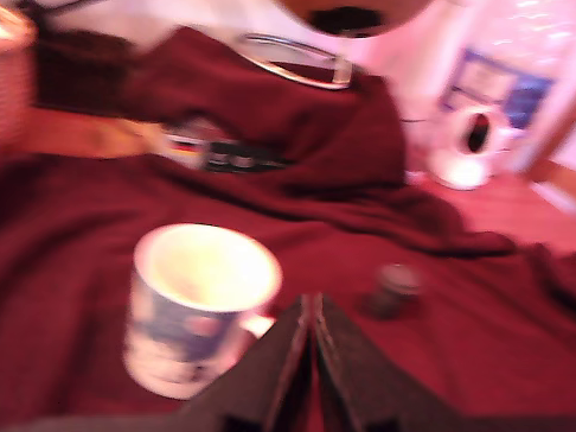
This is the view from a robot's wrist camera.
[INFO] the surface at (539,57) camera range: 74.8 cm
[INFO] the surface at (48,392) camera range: 31.0 cm
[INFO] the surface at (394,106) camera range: 57.7 cm
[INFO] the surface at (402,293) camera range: 44.5 cm
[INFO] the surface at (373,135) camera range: 56.8 cm
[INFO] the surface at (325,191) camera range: 58.4 cm
